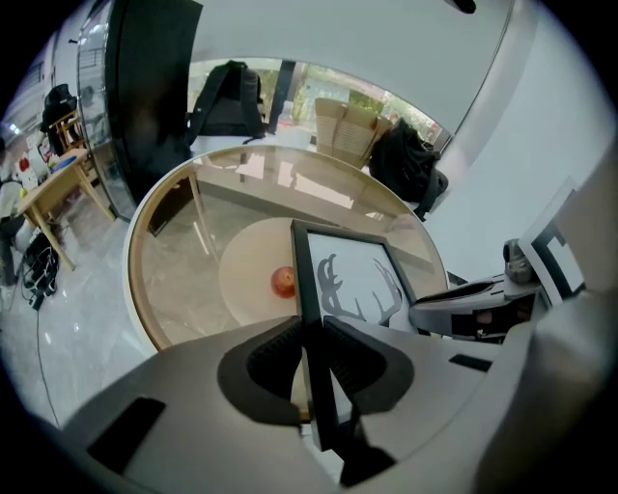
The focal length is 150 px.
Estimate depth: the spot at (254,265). Depth: 0.391 meters.
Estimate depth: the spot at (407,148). Depth: 0.423 meters.
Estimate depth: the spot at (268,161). Depth: 0.412 meters.
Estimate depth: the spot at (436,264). Depth: 0.268 meters.
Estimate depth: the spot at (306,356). Depth: 0.093 meters.
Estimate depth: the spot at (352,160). Depth: 0.583 meters.
